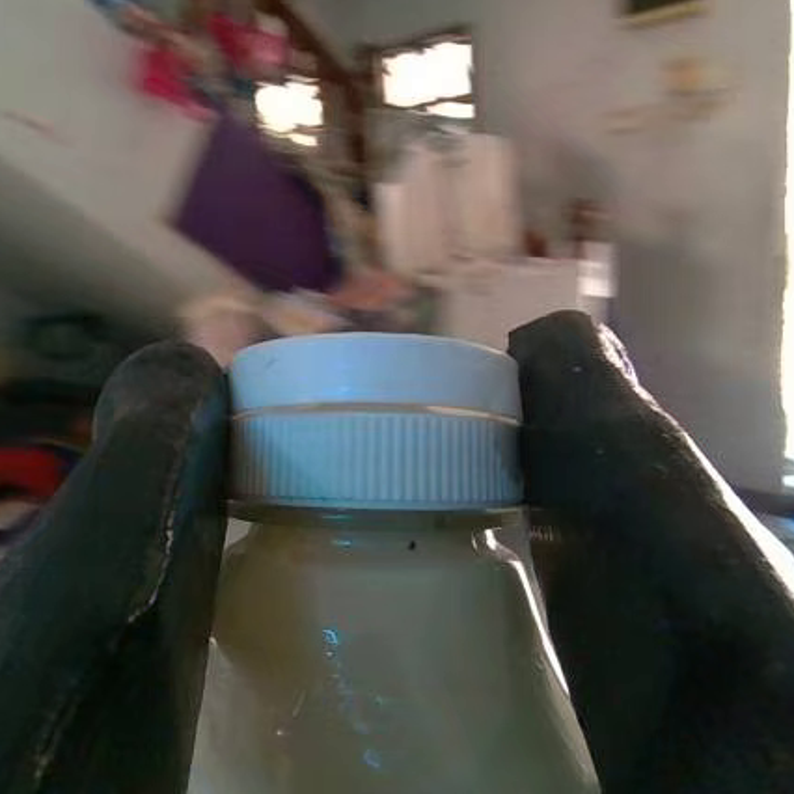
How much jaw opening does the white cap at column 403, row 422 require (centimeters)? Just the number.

1.9

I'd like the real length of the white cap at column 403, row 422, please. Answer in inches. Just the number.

1.3

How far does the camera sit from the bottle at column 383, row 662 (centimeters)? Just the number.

7.8

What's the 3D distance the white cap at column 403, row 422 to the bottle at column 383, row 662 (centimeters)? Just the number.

2.5

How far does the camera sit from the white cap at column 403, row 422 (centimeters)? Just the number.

8.0

